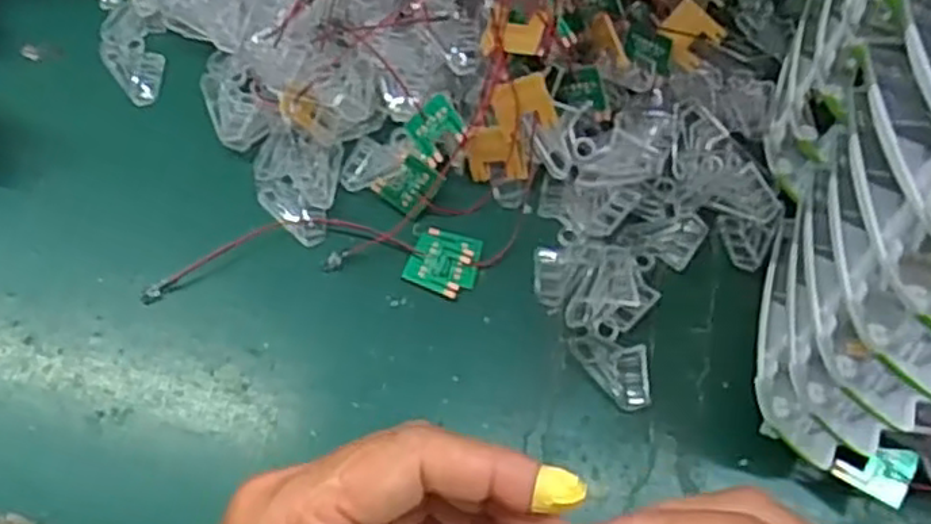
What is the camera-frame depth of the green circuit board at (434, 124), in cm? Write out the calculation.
Edge pixels: (453, 103), (412, 147)
Actual size across the line of sight: about 2.8 cm
Size in the image = sqrt((453 - 412)^2 + (147 - 103)^2) = 60 px
Focal length: about 840 px
Distance = focal length * actual size / size in the image = 840 * 2.8 / 60 = 39.2 cm
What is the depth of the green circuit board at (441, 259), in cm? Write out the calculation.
Edge pixels: (408, 256), (474, 283)
Actual size across the line of sight: about 3.2 cm
Size in the image = sqrt((474 - 408)^2 + (283 - 256)^2) = 71 px
Distance = focal length * actual size / size in the image = 840 * 3.2 / 71 = 37.9 cm
